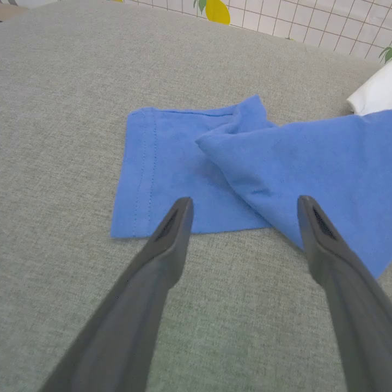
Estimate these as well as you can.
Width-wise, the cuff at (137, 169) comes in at 2.1 cm.
